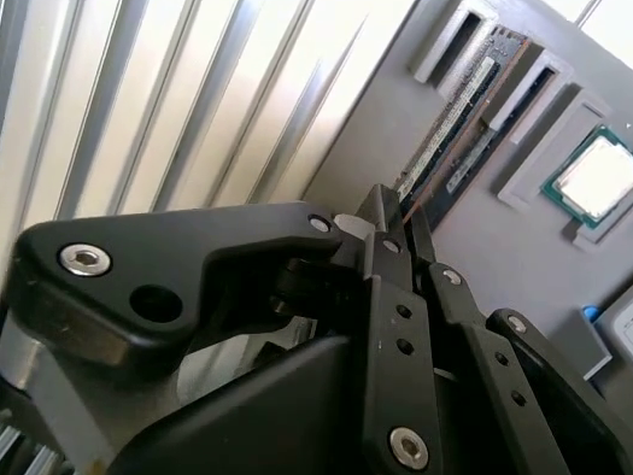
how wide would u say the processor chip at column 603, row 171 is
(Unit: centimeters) 3.6
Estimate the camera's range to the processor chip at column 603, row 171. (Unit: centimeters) 21.0
